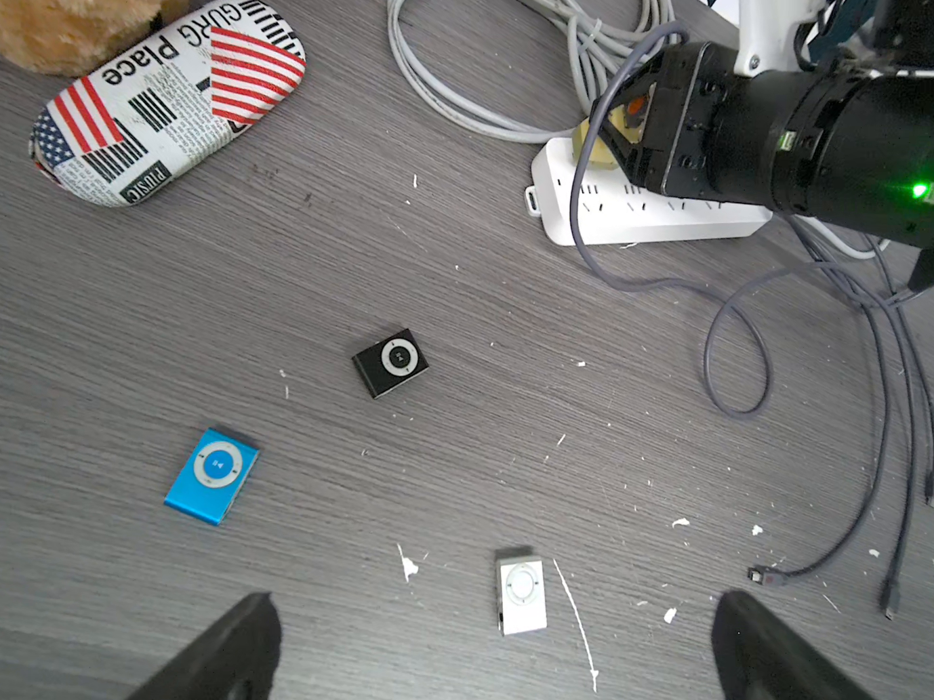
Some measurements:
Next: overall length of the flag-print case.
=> Somewhere around 16.1cm.
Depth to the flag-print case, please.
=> About 25.2cm from the camera.
